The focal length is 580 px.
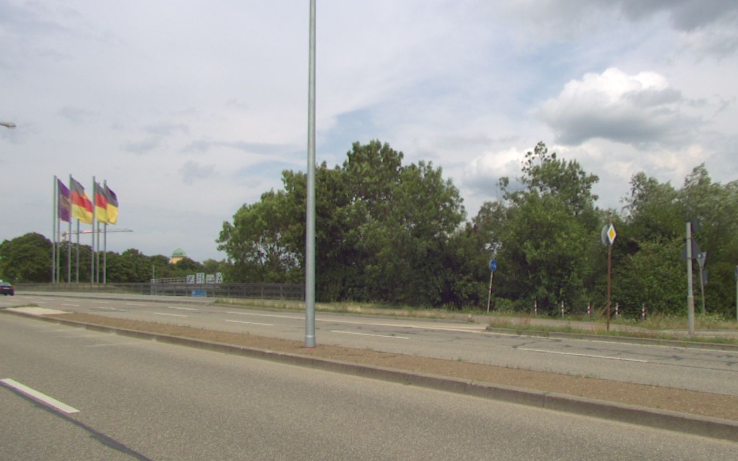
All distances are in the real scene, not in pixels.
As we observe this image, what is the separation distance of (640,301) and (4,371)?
27819 mm

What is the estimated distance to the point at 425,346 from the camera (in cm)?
1219

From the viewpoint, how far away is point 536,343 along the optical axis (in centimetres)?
1352

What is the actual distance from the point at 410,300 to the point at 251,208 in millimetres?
15280

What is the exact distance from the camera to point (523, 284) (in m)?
31.4

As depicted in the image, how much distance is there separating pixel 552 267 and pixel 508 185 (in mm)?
16202

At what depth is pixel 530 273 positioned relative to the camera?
102 feet

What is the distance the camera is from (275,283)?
1603 inches

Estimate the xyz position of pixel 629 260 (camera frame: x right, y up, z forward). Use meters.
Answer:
(14.08, -1.55, 30.73)

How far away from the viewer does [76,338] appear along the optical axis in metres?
14.2

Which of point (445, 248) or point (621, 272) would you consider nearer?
point (621, 272)

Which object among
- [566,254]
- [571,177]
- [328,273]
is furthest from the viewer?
[571,177]

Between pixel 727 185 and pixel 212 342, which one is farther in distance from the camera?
pixel 727 185

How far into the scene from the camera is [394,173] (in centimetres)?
3926

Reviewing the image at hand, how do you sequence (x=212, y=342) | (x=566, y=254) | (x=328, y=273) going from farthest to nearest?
(x=328, y=273), (x=566, y=254), (x=212, y=342)

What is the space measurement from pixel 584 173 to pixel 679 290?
17333 mm

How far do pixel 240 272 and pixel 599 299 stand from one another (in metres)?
25.5

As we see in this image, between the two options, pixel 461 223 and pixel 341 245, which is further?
pixel 341 245

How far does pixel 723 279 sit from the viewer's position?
98.7 ft

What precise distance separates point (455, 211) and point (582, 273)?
7568mm

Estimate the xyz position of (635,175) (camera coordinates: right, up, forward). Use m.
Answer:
(16.94, 3.41, 36.44)

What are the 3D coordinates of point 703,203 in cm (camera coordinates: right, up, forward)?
(1977, 157, 3354)

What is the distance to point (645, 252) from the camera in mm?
30417
